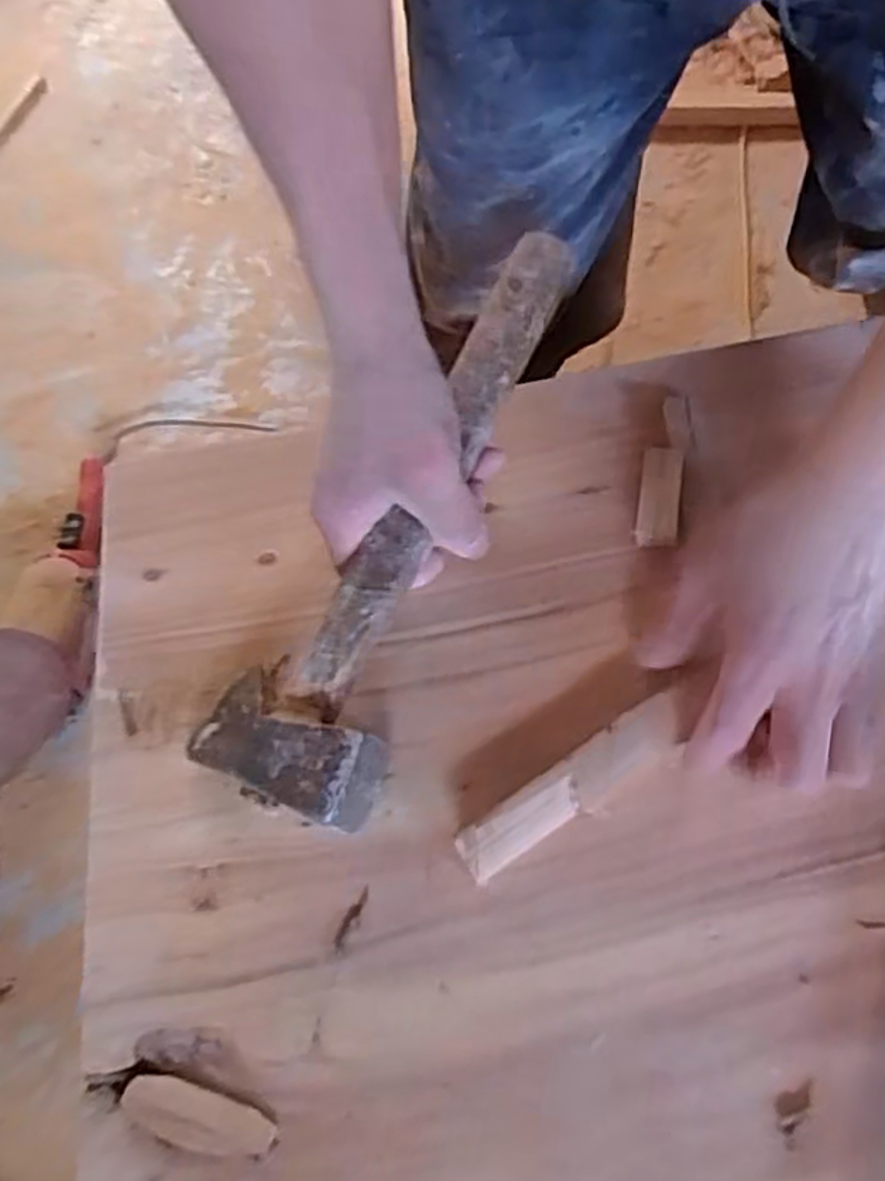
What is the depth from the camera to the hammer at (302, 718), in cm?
45.3
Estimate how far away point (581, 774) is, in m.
0.40
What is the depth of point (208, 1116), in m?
0.35
